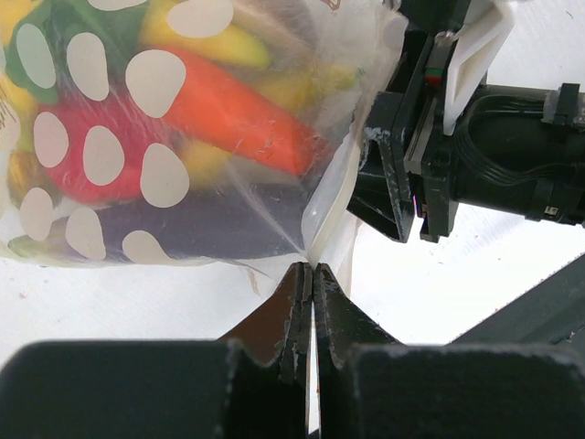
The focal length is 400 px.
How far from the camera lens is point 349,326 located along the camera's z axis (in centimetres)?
8.6

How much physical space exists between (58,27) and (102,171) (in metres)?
0.092

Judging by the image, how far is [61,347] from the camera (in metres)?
0.036

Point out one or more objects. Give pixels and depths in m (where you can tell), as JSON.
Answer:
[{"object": "zip-top bag", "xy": [144, 137], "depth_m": 0.257}, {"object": "orange carrot", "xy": [237, 101]}]

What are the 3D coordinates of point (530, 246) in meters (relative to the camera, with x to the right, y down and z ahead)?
(0.196, 0.022, 0.310)

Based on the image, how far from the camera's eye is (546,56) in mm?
274

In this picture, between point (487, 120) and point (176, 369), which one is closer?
point (176, 369)

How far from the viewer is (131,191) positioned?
0.263 meters

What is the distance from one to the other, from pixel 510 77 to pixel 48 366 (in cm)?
32.5

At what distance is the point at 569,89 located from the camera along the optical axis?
0.513 ft

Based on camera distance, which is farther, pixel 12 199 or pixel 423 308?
pixel 423 308

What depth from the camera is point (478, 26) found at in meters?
0.122

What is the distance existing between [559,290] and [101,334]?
15.18 inches

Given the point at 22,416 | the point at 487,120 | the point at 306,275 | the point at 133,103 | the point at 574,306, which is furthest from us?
the point at 574,306

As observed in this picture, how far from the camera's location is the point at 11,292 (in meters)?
0.325

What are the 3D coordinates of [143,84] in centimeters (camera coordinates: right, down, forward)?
(-9.1, -8.3, 25.2)

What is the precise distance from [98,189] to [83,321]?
129 mm

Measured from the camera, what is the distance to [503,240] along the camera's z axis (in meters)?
0.310
